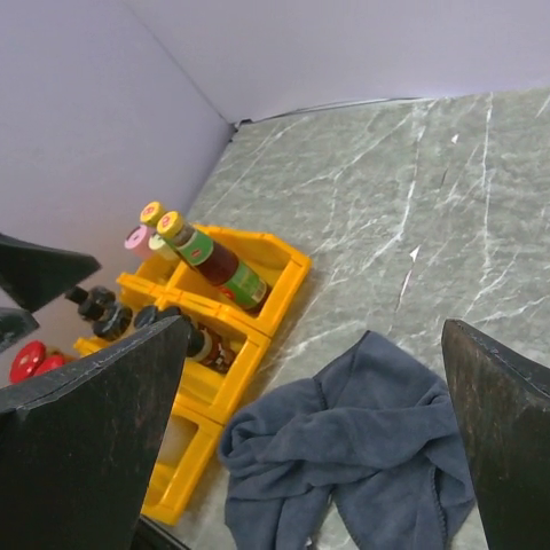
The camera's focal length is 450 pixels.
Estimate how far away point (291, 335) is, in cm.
60.4
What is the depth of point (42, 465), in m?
0.077
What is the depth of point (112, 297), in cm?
67.0
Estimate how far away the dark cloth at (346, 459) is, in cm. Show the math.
Real size: about 18.2 cm
Endpoints: (346, 352), (346, 526)
Apparent size = 526 - 352 = 174 px
Depth = focal length * real size / apparent size = 450 * 18.2 / 174 = 47.1 cm
